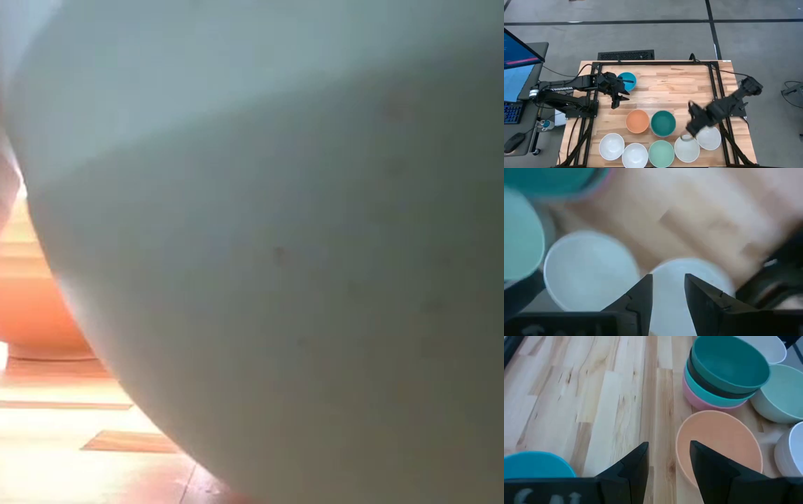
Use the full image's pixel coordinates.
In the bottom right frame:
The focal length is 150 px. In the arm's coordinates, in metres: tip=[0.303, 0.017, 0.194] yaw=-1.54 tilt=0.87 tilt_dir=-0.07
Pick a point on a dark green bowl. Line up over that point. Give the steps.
Dark green bowl: pixel (729, 363)
Going straight down, the gripper lands at: (648, 484)
Offset right in the image ≈ 0.177 m
Offset up in the image ≈ 0.251 m
Image right, in the arm's axes = (cos(yaw), sin(yaw)) = (cos(-1.54), sin(-1.54)) = (0.031, -1.000)
Image up, in the arm's axes = (-sin(yaw), cos(yaw)) = (1.000, 0.031)
Move = offset right × image right + offset up × image up = 0.177 × (0.031, -1.000) + 0.251 × (1.000, 0.031) = (0.256, -0.169) m
New position = tip + move = (0.303, 0.017) + (0.256, -0.169) = (0.559, -0.152) m
Distance to move = √(0.256² + (-0.169)²) = 0.307 m
Lined up before moving (within 0.02 m)? 0.307 ≥ 0.02, so no
